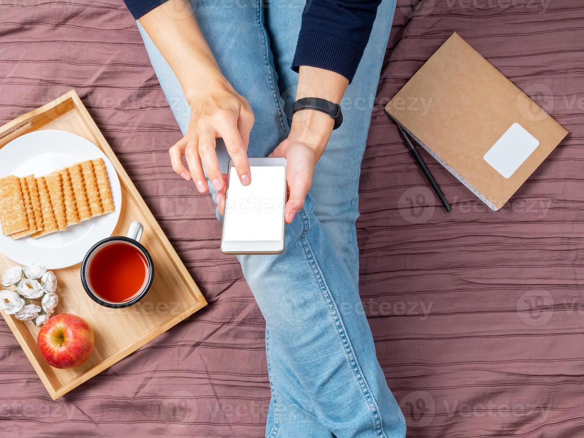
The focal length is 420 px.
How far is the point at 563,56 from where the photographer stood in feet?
2.99

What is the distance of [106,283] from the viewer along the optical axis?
0.74m

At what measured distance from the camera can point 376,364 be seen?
2.32 ft

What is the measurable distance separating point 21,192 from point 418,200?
0.78 metres

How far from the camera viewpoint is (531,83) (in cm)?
91

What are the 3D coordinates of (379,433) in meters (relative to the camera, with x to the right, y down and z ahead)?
(0.15, 0.36, 0.70)

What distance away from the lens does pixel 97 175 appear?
0.78 m

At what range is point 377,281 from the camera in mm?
879

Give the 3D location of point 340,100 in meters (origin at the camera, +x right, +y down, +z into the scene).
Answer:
(0.08, -0.19, 0.69)

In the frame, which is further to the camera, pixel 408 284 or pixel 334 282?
pixel 408 284

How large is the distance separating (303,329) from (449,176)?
0.47m

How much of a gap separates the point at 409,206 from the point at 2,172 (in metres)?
0.80

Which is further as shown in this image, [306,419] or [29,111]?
[29,111]

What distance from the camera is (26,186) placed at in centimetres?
77

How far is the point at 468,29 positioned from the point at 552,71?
203mm

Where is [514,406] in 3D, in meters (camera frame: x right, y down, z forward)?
(0.45, 0.38, 0.85)

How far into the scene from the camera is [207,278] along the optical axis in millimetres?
876

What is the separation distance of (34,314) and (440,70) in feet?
3.08

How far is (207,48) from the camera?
0.66 metres

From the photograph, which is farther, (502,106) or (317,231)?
(502,106)

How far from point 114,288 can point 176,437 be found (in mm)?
341
